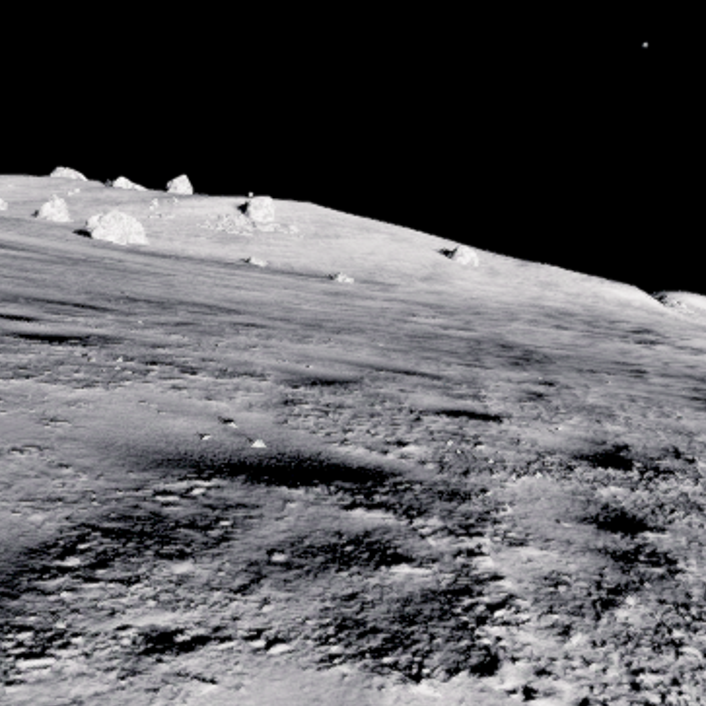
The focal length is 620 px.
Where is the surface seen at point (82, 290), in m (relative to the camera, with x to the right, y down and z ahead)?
(-4.30, -1.01, 9.61)

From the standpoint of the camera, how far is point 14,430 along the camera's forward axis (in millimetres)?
2466

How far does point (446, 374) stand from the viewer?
714 cm

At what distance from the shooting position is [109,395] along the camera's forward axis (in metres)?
3.32

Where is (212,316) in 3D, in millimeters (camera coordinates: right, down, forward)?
(-2134, -585, 9321)

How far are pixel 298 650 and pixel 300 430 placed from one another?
1.94 metres

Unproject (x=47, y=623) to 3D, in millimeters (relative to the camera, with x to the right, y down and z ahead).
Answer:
(-638, 556, 1324)

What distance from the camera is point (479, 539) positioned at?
226 cm

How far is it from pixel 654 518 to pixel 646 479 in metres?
0.82

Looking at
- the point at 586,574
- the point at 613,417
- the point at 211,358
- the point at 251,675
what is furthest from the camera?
the point at 613,417

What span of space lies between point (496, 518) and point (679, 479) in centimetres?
190

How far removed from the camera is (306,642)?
144 centimetres

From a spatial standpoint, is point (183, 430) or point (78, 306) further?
point (78, 306)

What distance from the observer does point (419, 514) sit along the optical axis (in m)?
2.41

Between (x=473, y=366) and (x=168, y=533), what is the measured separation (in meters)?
7.20

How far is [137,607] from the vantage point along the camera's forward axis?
1444 mm

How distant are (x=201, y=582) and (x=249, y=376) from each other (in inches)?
124

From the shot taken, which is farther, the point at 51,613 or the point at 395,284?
the point at 395,284

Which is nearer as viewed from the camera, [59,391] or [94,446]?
[94,446]

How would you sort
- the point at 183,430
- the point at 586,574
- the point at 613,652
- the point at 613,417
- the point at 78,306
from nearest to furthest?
the point at 613,652 → the point at 586,574 → the point at 183,430 → the point at 613,417 → the point at 78,306

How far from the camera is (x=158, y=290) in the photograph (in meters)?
13.1

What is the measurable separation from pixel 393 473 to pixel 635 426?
362cm

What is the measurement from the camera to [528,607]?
1.82 metres
